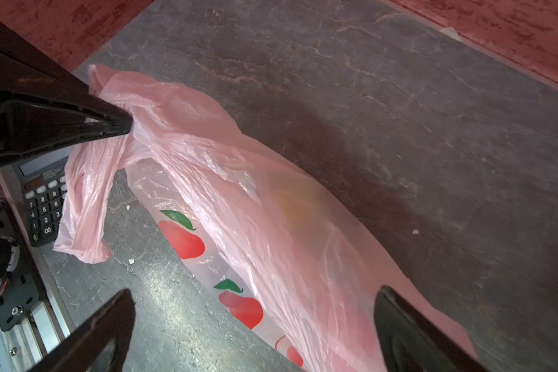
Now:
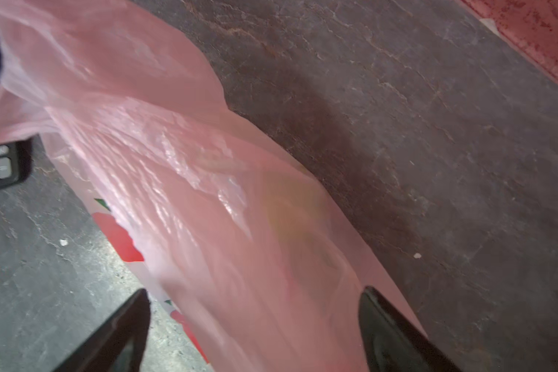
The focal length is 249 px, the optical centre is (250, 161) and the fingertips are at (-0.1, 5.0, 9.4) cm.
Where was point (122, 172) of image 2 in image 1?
[186, 173]
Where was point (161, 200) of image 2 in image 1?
[208, 186]
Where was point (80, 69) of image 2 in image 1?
[162, 122]
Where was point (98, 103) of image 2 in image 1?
[171, 138]
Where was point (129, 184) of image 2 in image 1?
[190, 178]
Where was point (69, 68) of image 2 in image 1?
[158, 123]
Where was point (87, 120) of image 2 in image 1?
[166, 148]
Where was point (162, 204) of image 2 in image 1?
[208, 187]
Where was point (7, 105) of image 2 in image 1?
[127, 146]
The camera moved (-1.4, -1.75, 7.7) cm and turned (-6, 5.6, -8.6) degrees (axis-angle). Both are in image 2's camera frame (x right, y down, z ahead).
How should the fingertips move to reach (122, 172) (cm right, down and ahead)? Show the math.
In image 1: (186, 173)
Lens distortion: small
Corrected for the turn = (186, 173) rotated by (6, -5.6, 8.6) degrees = (160, 135)
Disparity in x = 160 − 122 = 38 px
Pixels from centre = 160 − 250 = -90 px
Depth = (focal length × move right − pixels from centre × move ahead) ÷ disparity = (249 × (-1.4) − (-90) × 7.7) ÷ 38 = (-348.6 − (-693)) ÷ 38 = 344.4 ÷ 38 = 9.1 cm
Right of the camera = (x − centre x) × depth ÷ focal length = (122 − 250) × 9.1 ÷ 249 = -4.7 cm
Down from the camera = (y − centre y) × depth ÷ focal length = (172 − 161) × 9.1 ÷ 249 = 0.4 cm
Offset = (right, down, depth) − fingertips = (-4.7, 0.4, 9.1) − (-0.1, 5.0, 9.4) = (-4.6, -4.6, -0.3) cm
Between the fingers? no
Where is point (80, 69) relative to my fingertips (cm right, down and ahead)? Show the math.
In image 1: (162, 122)
Lens distortion: small
Corrected for the turn = (162, 122) rotated by (6, -5.6, 8.6) degrees = (140, 77)
Disparity in x = 140 − 80 = 60 px
Pixels from centre = 140 − 250 = -110 px
Depth = (focal length × move right − pixels from centre × move ahead) ÷ disparity = (249 × (-1.4) − (-110) × 7.7) ÷ 60 = (-348.6 − (-847)) ÷ 60 = 498.4 ÷ 60 = 8.3 cm
Right of the camera ≈ -5.7 cm
Down from the camera ≈ -2.9 cm
Offset = (right, down, depth) − fingertips = (-5.7, -2.9, 8.3) − (-0.1, 5.0, 9.4) = (-5.6, -7.9, -1.1) cm
Between the fingers? no
